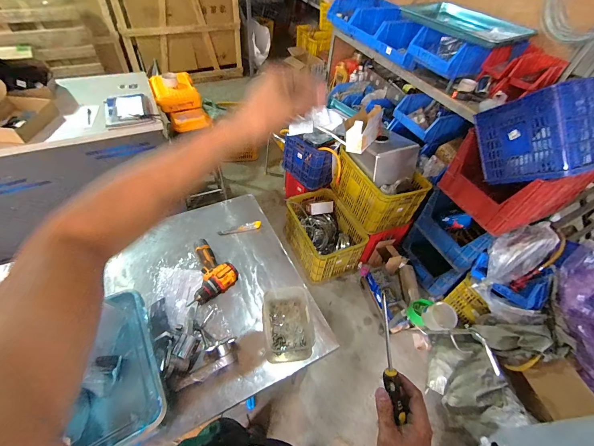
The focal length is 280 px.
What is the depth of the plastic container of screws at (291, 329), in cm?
87.9
